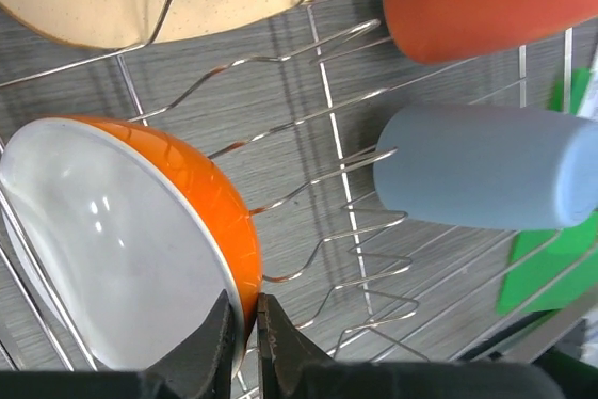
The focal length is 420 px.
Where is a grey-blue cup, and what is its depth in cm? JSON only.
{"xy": [489, 168], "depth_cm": 20.8}
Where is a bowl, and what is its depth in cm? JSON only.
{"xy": [140, 229], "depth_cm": 17.4}
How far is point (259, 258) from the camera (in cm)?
14.4
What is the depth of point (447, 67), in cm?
31.8
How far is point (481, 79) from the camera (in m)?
0.339
